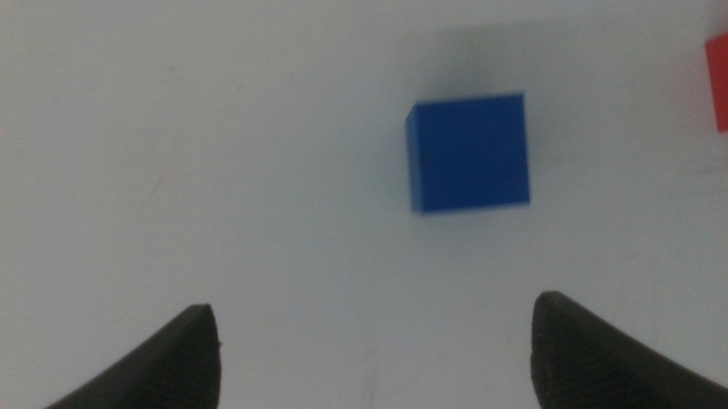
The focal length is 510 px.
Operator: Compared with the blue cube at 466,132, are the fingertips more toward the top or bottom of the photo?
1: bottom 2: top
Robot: 1
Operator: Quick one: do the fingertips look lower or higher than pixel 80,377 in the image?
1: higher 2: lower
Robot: 1
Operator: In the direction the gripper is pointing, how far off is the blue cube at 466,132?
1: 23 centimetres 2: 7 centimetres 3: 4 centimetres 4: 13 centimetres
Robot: 4
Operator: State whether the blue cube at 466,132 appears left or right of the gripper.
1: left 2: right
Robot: 2
